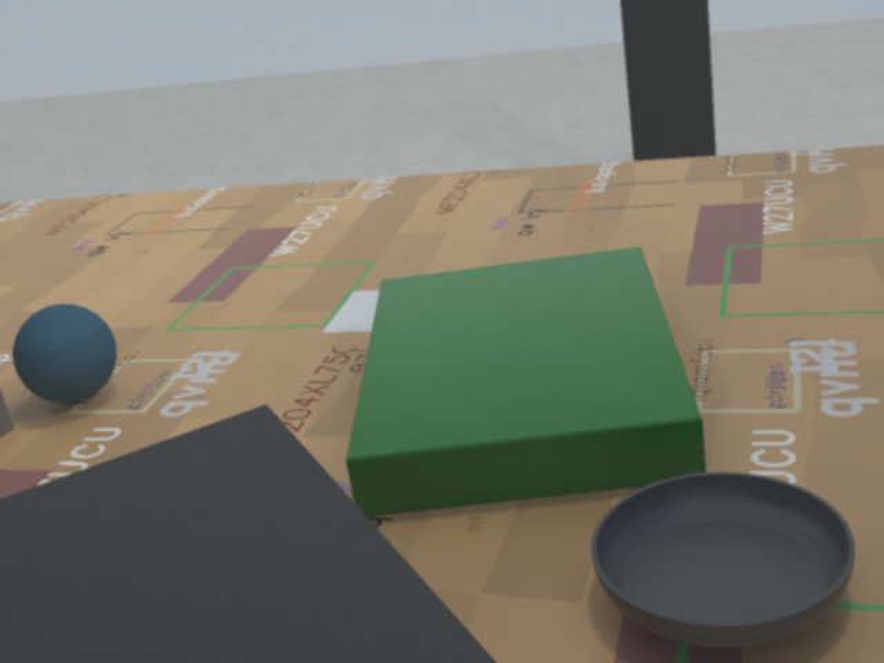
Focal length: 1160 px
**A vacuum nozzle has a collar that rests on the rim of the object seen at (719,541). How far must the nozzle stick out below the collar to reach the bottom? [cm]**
1.2

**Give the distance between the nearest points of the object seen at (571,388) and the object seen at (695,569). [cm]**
2.0

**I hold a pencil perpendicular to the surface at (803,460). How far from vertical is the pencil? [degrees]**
0

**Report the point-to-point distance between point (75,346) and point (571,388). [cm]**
21.3

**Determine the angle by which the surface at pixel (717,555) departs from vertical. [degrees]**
90

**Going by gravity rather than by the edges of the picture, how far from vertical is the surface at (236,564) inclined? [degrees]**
90

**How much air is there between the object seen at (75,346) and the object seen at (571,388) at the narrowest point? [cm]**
11.4

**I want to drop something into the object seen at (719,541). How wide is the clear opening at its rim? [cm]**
6.8

